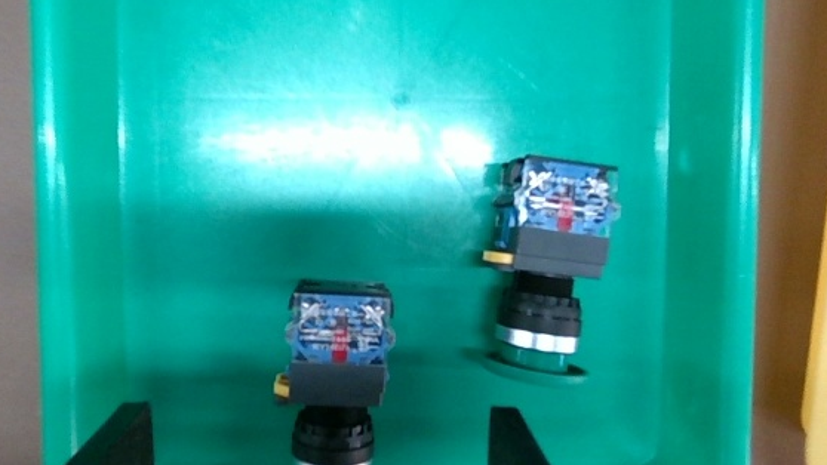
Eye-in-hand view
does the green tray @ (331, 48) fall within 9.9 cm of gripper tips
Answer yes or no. no
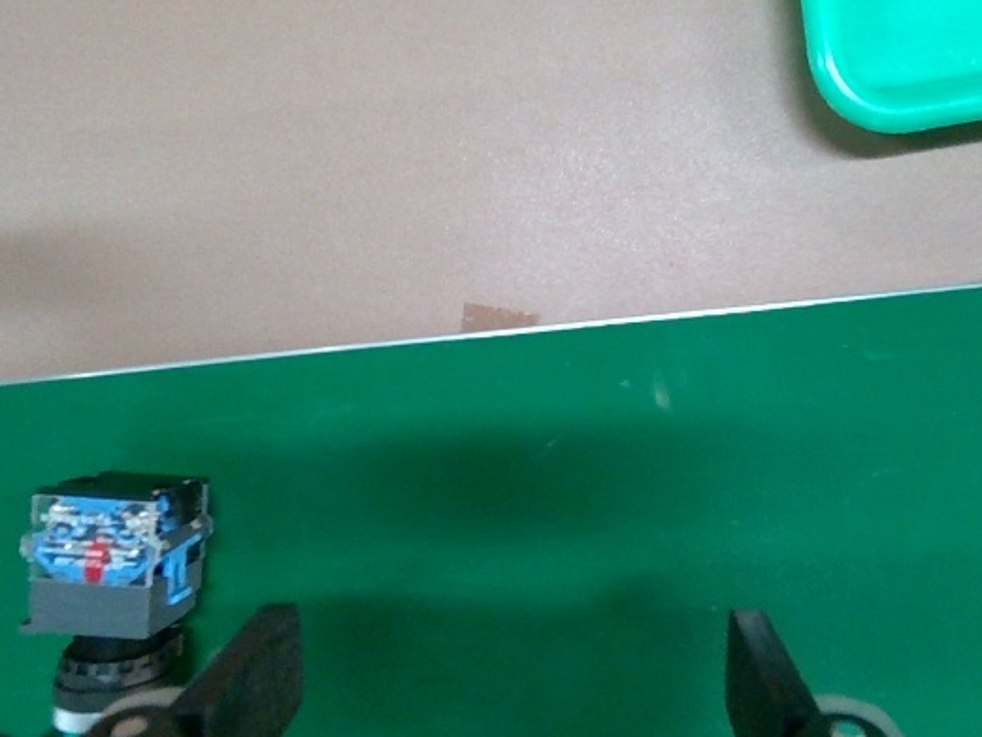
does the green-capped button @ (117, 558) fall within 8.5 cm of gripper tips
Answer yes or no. no
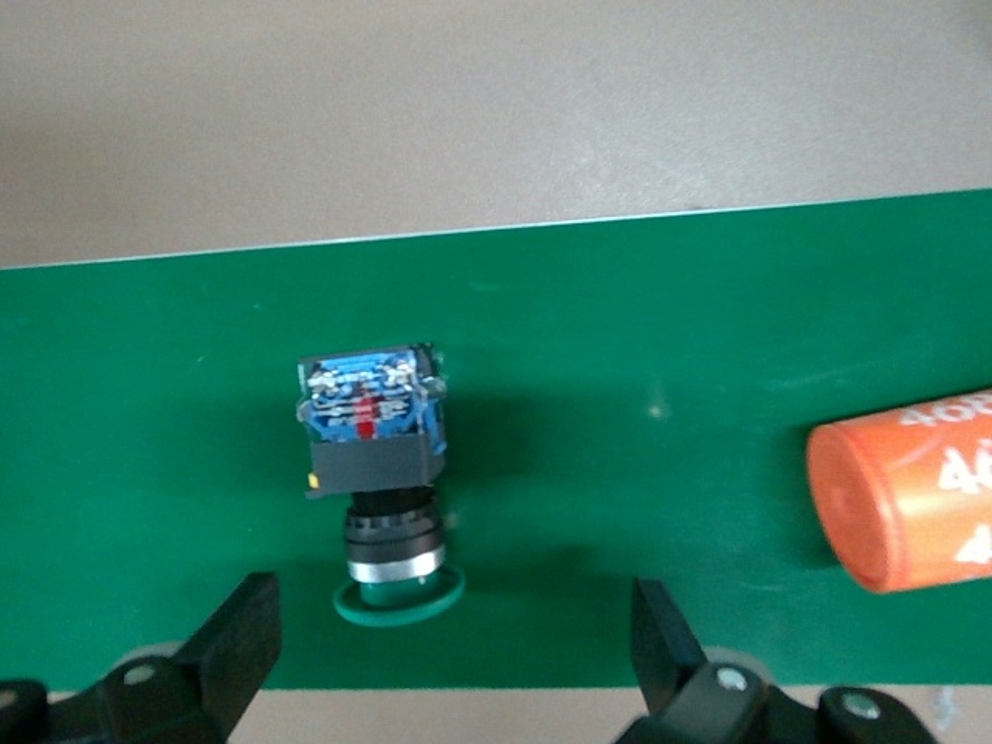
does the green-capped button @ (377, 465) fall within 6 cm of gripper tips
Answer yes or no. yes
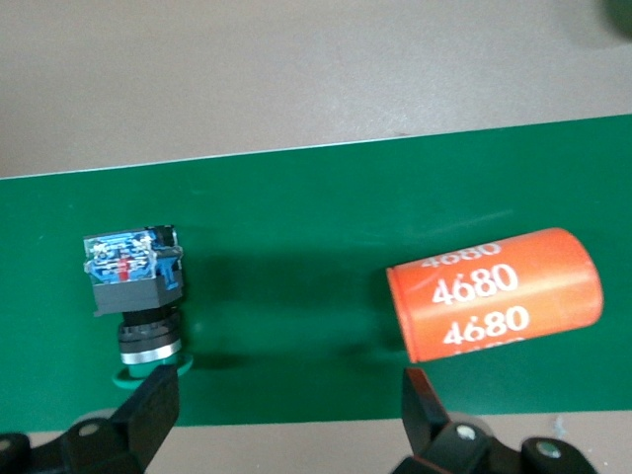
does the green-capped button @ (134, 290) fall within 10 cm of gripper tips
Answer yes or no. yes
